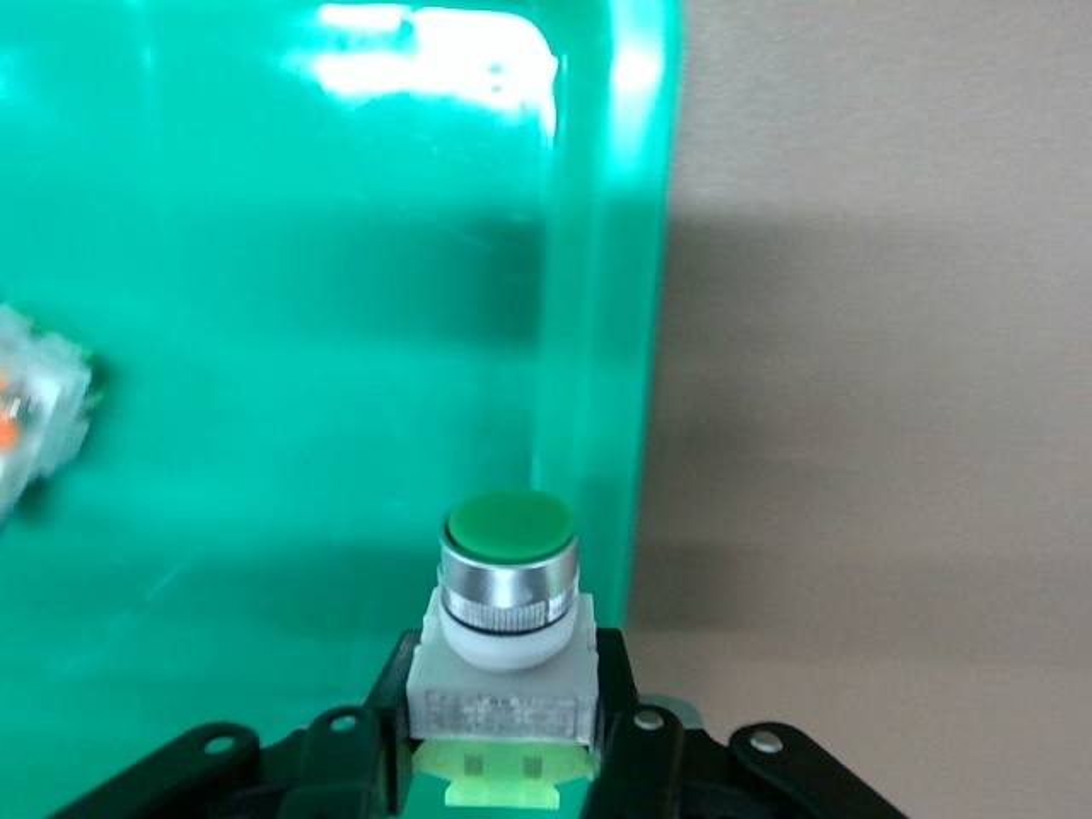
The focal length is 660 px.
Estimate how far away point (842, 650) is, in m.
0.202
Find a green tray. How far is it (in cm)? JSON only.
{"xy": [347, 239], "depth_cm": 16.5}
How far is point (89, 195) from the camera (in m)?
0.164
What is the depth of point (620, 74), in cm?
12.8
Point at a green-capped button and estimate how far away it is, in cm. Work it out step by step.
Position in the image: (509, 524)
Endpoints: (447, 527), (574, 527)
Apparent size = 574 − 447 = 127 px
Actual size ≈ 2.5 cm
Depth = focal length × actual size / apparent size = 660 × 2.5 / 127 = 13.0 cm
